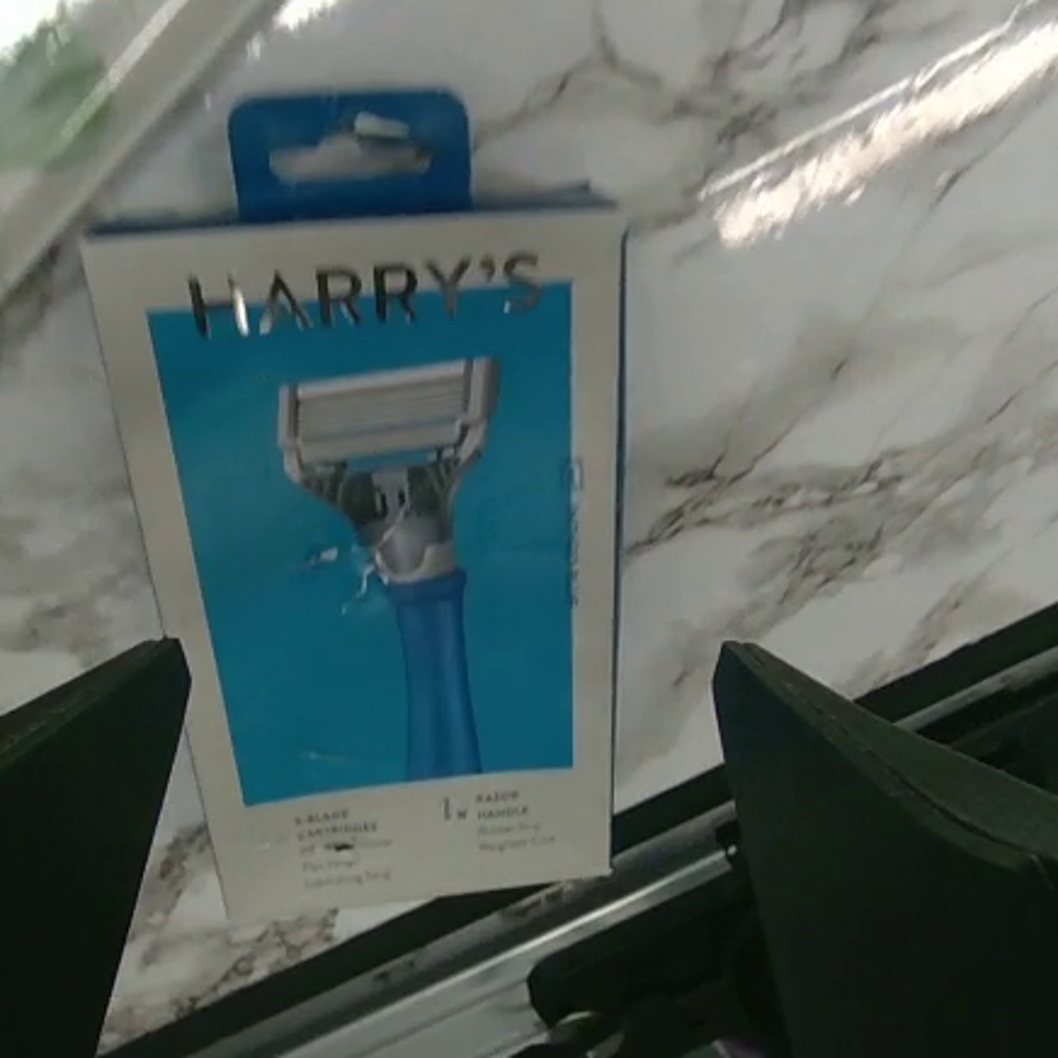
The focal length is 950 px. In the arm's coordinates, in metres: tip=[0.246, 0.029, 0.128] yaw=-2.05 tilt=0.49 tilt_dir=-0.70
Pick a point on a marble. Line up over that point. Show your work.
Marble: at (937, 190)
Spot straight below the gripper: (421, 490)
Offset right in the image ≈ 0.135 m
Offset up in the image ≈ 0.065 m
Image right, in the arm's axes = (cos(yaw), sin(yaw)) = (cos(-2.05), sin(-2.05)) = (-0.461, -0.887)
Image up, in the arm's axes = (-sin(yaw), cos(yaw)) = (0.887, -0.461)
Move = offset right × image right + offset up × image up = 0.135 × (-0.461, -0.887) + 0.065 × (0.887, -0.461) = (-0.005, -0.150) m
Target = tip + move = (0.246, 0.029) + (-0.005, -0.150) = (0.241, -0.121) m
Length of the move = √((-0.005)² + (-0.150)²) = 0.150 m
Lined up before moving (within 0.02 m)? 0.150 ≥ 0.02, so no
